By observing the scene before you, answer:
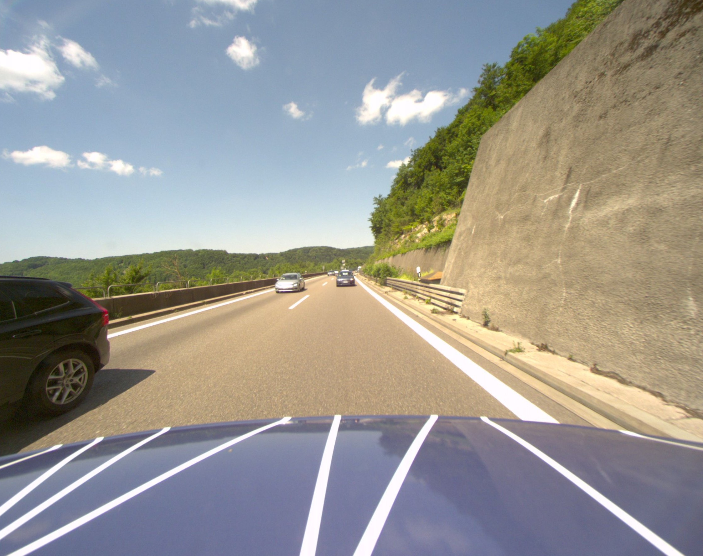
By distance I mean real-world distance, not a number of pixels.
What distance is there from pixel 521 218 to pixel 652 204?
8.91 feet

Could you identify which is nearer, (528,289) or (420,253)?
(528,289)

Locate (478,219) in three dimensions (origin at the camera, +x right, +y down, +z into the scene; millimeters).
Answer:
(3663, -1701, 8532)

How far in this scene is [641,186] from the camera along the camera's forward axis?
380cm

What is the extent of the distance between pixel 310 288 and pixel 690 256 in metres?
24.4

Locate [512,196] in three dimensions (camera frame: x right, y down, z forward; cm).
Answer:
(379, -195, 698)

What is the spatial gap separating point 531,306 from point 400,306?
701 cm

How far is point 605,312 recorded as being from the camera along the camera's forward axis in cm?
388

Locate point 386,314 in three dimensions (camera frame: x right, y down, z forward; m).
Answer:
(1.19, 1.28, 10.10)

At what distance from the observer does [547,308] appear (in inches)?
192

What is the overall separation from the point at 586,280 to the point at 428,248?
14.4 meters

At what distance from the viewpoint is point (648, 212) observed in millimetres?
3628

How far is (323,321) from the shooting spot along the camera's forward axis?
365 inches

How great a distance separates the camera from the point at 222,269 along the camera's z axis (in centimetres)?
2786

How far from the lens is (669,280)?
128 inches

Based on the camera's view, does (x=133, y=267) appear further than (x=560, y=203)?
Yes

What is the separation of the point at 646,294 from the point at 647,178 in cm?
152

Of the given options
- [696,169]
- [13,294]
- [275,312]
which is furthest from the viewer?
[275,312]

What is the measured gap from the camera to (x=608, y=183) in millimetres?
4335

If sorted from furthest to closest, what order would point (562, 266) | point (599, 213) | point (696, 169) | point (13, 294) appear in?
point (562, 266), point (599, 213), point (696, 169), point (13, 294)

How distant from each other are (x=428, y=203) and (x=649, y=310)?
50.6m

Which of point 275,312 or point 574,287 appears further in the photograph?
point 275,312

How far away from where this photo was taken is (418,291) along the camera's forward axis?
12.5 m
